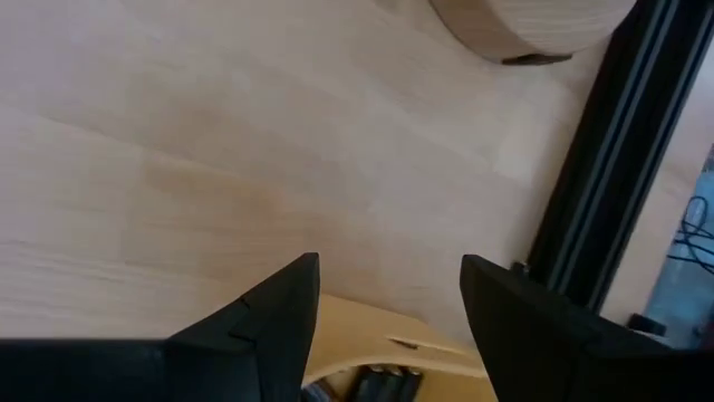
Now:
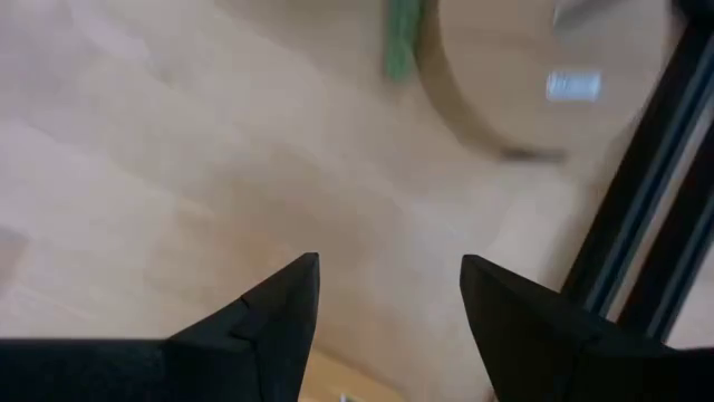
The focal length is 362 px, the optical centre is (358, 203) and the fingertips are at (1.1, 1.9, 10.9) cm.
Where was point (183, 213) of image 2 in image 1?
[154, 167]
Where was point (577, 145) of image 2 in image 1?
[582, 44]
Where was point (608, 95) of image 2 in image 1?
out of view
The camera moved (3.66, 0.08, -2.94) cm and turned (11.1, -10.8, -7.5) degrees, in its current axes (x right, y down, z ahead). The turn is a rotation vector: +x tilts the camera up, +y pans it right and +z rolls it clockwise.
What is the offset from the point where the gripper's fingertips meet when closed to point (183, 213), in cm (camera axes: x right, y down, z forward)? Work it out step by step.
In image 1: (154, 167)
Lens distortion: small
With the camera's turn undone = (154, 167) rotated by (-11.1, 10.8, 7.5) degrees = (238, 218)
Disparity in x = 238 − 183 = 55 px
Pixels from centre = 238 − 358 = -120 px
Depth = (focal length × move right − pixels from centre × move ahead) / disparity = (362 × 3.66 − (-120) × (-2.94)) / 55 = (1324.92 − 352.8) / 55 = 972.12 / 55 = 17.7 cm
Right of the camera = (x − centre x) × depth / focal length = (183 − 358) × 17.7 / 362 = -8.6 cm
Down from the camera = (y − centre y) × depth / focal length = (213 − 203) × 17.7 / 362 = 0.5 cm
From the fingertips = (right, down, depth) − fingertips = (-8.6, 0.5, 17.7) − (1.1, 1.9, 10.9) = (-9.7, -1.4, 6.8) cm
Between the fingers? no
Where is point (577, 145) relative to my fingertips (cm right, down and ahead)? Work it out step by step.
In image 1: (582, 44)
Lens distortion: small
With the camera's turn undone = (582, 44) rotated by (-11.1, 10.8, 7.5) degrees = (689, 142)
Disparity in x = 689 − 577 = 112 px
Pixels from centre = 689 − 358 = 331 px
Depth = (focal length × move right − pixels from centre × move ahead) / disparity = (362 × 3.66 − 331 × (-2.94)) / 112 = (1324.92 − (-973.14)) / 112 = 2298.06 / 112 = 20.5 cm
Right of the camera = (x − centre x) × depth / focal length = (577 − 358) × 20.5 / 362 = 12.4 cm
Down from the camera = (y − centre y) × depth / focal length = (145 − 203) × 20.5 / 362 = -3.3 cm
From the fingertips = (right, down, depth) − fingertips = (12.4, -3.3, 20.5) − (1.1, 1.9, 10.9) = (11.3, -5.2, 9.6) cm
Between the fingers? no
